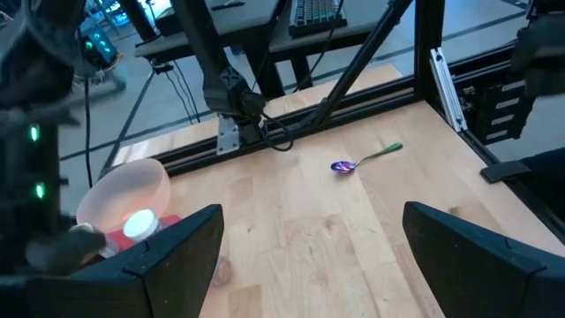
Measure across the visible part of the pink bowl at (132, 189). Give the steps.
Actual span: about 17.1 cm
Edge pixels: (77, 210), (169, 182)
Apparent span = sqrt((169 - 77)^2 + (210 - 182)^2) = 96 px
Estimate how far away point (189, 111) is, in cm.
258.8
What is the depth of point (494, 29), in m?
2.155
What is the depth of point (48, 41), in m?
0.273
